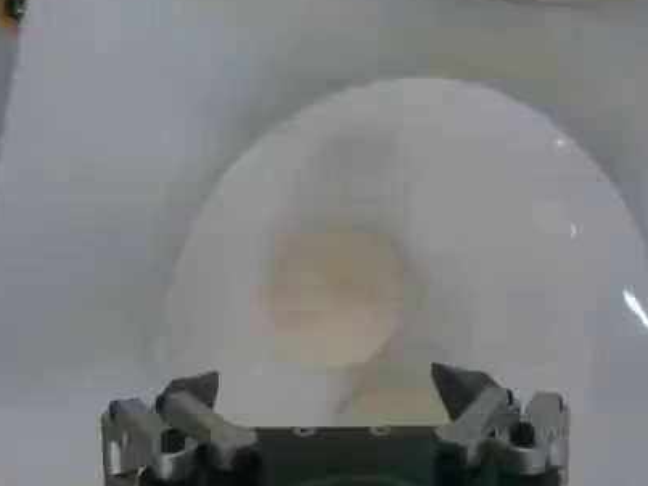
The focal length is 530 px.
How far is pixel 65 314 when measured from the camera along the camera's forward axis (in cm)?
26.7

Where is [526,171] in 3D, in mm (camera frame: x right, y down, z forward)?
(124, -44, 326)

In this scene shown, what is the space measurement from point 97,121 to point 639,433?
385 mm

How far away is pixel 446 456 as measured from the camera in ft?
0.429

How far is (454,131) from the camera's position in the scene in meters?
0.311

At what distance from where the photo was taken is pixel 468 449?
0.128 m

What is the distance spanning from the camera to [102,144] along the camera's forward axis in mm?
277

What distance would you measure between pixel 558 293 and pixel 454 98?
0.465 ft

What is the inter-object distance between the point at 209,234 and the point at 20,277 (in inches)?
3.95

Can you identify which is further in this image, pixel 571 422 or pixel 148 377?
pixel 571 422

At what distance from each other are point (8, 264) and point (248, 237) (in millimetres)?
123

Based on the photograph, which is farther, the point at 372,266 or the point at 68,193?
the point at 372,266

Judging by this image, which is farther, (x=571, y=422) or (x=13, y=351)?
(x=571, y=422)

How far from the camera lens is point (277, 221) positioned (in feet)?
0.934

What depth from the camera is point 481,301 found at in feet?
1.080

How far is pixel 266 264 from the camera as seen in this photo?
28.5 centimetres

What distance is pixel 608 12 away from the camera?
0.376 m

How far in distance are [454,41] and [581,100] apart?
10.1 centimetres

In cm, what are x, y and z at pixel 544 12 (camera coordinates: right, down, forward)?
(14.9, -15.6, 36.1)

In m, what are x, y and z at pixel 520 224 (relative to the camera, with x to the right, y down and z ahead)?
(0.123, -0.011, 0.334)

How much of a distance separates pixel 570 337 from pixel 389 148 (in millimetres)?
170
